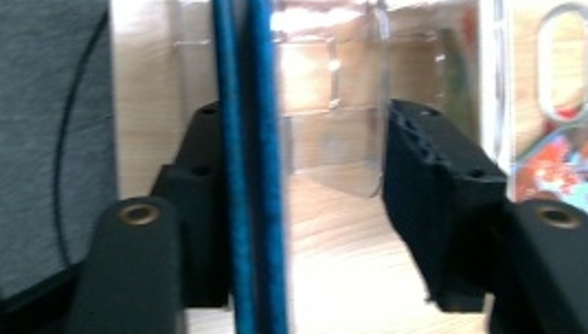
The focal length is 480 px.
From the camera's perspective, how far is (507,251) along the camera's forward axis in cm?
7.7

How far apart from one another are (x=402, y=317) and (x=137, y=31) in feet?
1.075

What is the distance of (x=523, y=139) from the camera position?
46.5cm

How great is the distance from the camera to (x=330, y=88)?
376 mm

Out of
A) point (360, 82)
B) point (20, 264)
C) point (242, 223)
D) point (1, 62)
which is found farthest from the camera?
point (20, 264)

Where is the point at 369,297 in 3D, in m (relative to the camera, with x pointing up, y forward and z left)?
(-0.111, 0.421, -0.064)

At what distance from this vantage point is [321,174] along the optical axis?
37.1cm

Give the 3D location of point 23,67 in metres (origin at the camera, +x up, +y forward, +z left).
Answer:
(0.181, 0.827, 0.494)

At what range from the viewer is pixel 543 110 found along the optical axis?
47.4cm

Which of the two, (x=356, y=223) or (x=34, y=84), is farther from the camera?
(x=34, y=84)

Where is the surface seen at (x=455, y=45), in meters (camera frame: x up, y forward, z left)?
(0.081, 0.315, -0.106)

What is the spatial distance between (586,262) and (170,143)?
0.962 feet

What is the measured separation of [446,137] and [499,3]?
21.9 centimetres

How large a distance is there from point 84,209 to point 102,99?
0.215 meters

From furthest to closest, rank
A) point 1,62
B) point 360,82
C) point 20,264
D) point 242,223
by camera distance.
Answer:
point 20,264, point 1,62, point 360,82, point 242,223

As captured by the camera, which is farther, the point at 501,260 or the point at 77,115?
the point at 77,115

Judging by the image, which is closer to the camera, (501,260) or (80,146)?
(501,260)

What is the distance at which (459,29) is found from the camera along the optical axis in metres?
0.311

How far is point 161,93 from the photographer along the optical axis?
1.059ft

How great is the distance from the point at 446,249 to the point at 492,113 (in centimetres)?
22.7

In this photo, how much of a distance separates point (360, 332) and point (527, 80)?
11.08 inches

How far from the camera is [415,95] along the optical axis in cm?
41.1

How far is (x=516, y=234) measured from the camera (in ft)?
0.244
